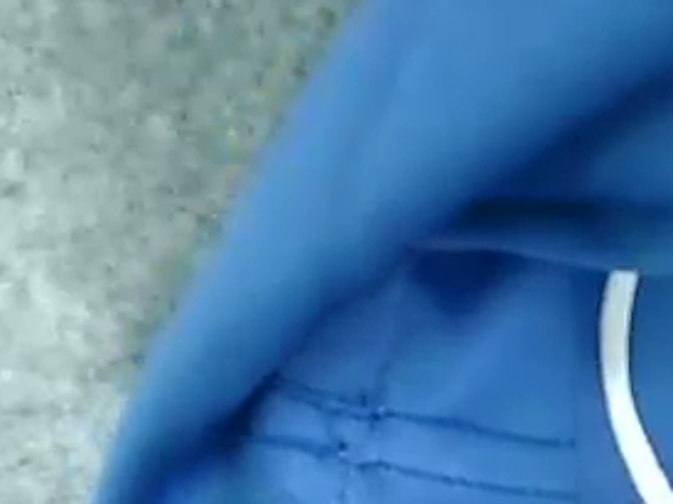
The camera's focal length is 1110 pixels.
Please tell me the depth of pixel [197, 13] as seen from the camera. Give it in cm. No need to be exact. The depth is 14 centimeters.
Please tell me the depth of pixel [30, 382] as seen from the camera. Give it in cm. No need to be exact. The depth is 15 centimeters.
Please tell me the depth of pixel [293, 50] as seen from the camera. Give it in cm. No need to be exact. The depth is 14 centimeters.
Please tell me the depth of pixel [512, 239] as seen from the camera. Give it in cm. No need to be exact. The depth is 13 centimeters.
